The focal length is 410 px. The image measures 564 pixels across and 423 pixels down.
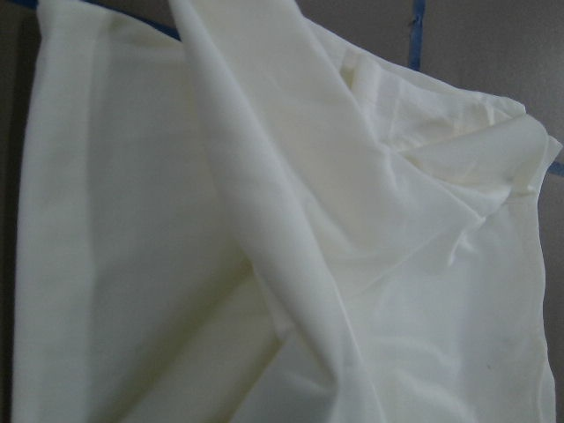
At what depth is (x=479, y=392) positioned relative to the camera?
0.293 meters

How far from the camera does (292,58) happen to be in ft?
0.624

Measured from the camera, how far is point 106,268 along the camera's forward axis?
6.27 inches

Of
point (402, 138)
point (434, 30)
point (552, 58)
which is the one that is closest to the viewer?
point (402, 138)

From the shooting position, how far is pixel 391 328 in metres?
0.243

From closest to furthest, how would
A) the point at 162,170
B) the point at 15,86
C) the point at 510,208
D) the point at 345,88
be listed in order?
the point at 15,86, the point at 162,170, the point at 345,88, the point at 510,208

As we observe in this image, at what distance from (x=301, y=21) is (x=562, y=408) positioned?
393 mm

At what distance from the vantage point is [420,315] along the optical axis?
257 mm

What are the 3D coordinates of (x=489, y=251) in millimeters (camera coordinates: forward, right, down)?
(291, 147, 27)

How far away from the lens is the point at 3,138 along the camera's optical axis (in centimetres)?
14.2

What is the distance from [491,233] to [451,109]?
0.097 metres

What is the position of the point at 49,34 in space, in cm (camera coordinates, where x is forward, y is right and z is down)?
(14.5, -8.3, -6.4)

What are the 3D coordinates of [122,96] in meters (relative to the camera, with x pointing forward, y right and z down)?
(0.161, -0.063, -0.046)

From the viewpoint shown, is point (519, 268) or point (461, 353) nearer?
point (461, 353)

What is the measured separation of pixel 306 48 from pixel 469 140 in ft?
0.428

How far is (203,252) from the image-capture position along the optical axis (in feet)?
0.585

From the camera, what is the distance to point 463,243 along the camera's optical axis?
0.275 m

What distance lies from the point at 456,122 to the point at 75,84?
0.216m

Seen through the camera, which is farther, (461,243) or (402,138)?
(461,243)

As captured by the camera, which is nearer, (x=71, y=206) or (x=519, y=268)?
(x=71, y=206)

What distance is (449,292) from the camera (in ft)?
0.891

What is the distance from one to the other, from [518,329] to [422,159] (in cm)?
17.1
